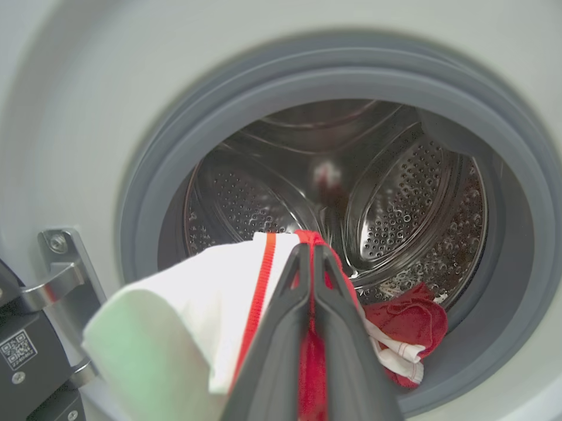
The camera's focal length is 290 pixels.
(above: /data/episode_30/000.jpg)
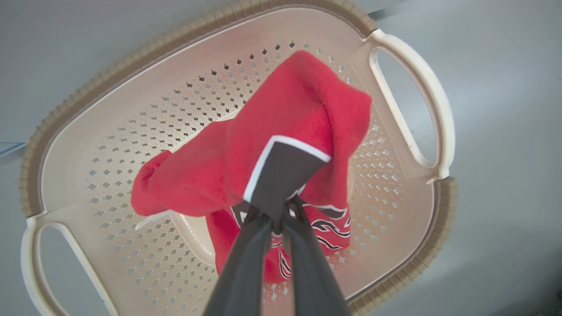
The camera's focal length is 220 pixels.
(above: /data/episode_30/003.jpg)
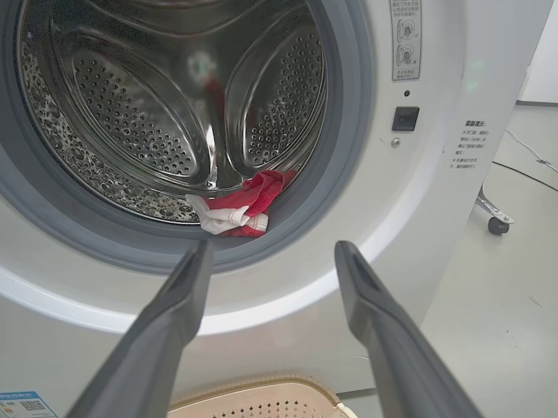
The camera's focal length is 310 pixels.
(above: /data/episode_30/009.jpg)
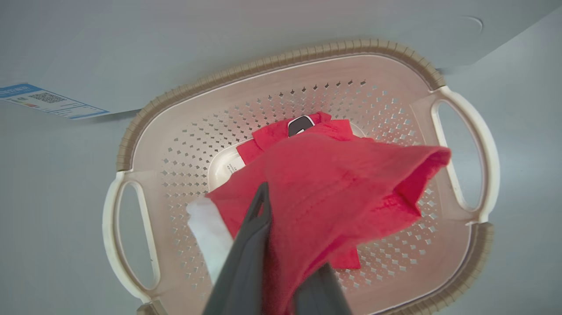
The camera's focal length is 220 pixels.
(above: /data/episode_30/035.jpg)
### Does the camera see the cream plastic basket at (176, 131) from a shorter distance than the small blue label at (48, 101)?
yes

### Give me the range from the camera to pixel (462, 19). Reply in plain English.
It's about 0.169 meters away.

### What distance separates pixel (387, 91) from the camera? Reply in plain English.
Depth: 0.203 meters.

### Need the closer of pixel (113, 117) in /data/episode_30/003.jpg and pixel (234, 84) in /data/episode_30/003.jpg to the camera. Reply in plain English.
Looks like pixel (113, 117) in /data/episode_30/003.jpg.

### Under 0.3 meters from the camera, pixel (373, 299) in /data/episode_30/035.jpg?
yes

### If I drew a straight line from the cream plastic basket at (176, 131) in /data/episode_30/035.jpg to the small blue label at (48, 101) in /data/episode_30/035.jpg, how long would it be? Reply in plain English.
It comes to 0.185 meters.

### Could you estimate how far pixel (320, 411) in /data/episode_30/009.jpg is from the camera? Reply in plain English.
Approximately 0.372 meters.

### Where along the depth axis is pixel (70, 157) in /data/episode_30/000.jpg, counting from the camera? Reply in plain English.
Depth: 0.186 meters.

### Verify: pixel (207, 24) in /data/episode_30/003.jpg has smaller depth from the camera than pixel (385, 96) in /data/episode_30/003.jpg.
yes

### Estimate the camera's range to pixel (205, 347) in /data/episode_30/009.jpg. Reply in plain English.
I'd say 0.348 meters.

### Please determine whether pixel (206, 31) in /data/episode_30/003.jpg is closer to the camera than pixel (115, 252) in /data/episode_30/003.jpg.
yes

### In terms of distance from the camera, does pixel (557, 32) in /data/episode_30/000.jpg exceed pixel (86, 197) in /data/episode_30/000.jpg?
no

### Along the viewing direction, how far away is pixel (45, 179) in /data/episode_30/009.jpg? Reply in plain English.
Roughly 0.279 meters from the viewpoint.

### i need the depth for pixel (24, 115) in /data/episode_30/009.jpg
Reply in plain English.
0.275 meters from the camera.

